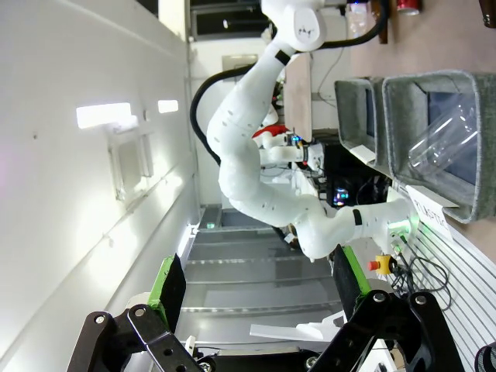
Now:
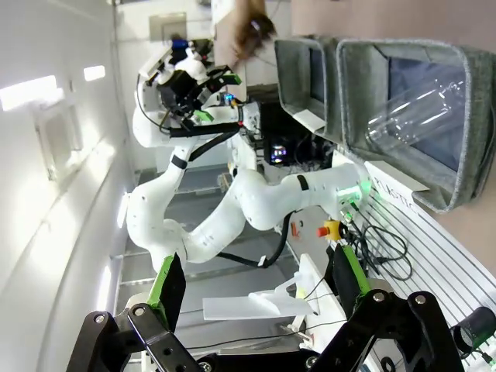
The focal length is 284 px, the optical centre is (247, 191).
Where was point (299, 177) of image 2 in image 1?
[354, 210]
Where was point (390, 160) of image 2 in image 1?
[429, 185]
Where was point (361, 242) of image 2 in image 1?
[407, 275]
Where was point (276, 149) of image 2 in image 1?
[338, 192]
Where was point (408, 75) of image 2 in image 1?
[443, 107]
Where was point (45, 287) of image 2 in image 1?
[96, 297]
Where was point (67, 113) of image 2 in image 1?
[140, 140]
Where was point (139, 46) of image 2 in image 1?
[212, 85]
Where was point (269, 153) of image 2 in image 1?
[331, 196]
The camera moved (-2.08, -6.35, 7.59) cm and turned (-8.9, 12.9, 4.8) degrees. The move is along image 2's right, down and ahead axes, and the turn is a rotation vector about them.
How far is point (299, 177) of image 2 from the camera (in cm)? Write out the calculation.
In image 1: (354, 210)
Lens distortion: small
Without the rotation = (354, 210) rotated by (8.9, -12.9, -4.8) degrees = (285, 160)
Parallax in y = 160 − 177 = -17 px
Pixels from centre = 160 − 191 = -31 px
Depth = (focal length × move down − pixels from centre × move ahead) ÷ parallax = (284 × (-6.35) − (-31) × 7.59) ÷ (-17) = (-1803.4 − (-235.29)) ÷ (-17) = -1568.11 ÷ (-17) = 92.2 cm
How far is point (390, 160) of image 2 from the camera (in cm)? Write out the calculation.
In image 1: (429, 185)
Lens distortion: too large to triangulate
Estimated depth ≈ 48.9 cm
